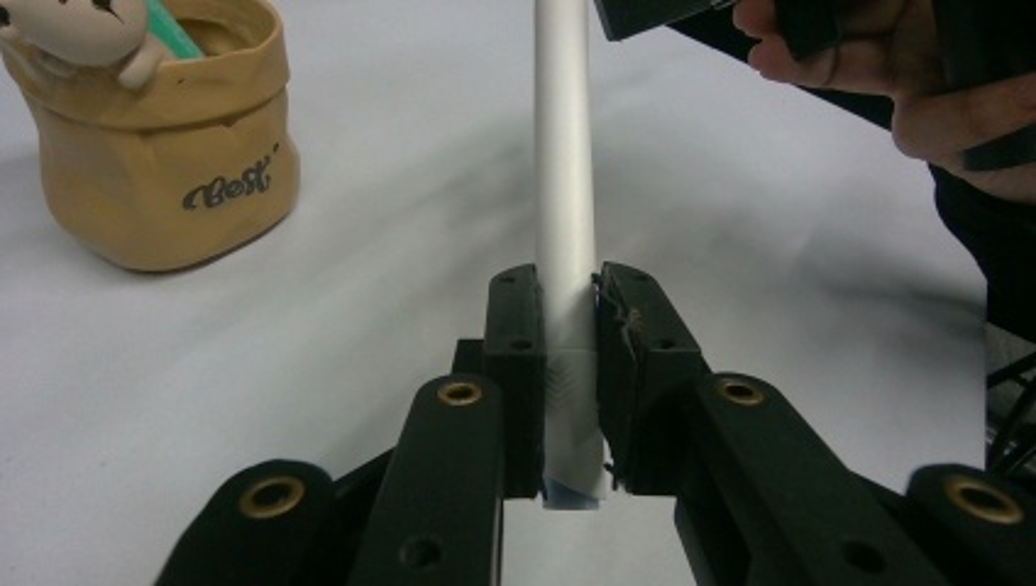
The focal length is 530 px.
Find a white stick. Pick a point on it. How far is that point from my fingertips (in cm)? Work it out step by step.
Where the fingertips would meet: at (563, 328), depth: about 11.4 cm
White stick: at (565, 260), depth: about 9.1 cm
Ahead = object depth - fingertip depth = 9.1 - 11.4 = -2.3 cm
Right of the fingertips: about -0.2 cm
Down from the fingertips: about -1.3 cm
Straight-line distance = sqrt(ahead^2 + right^2 + down^2) = sqrt((-2.3)^2 + (-0.2)^2 + (-1.3)^2) = 2.6 cm
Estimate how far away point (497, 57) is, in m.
0.379
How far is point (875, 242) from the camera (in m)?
0.322
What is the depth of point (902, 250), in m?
0.323
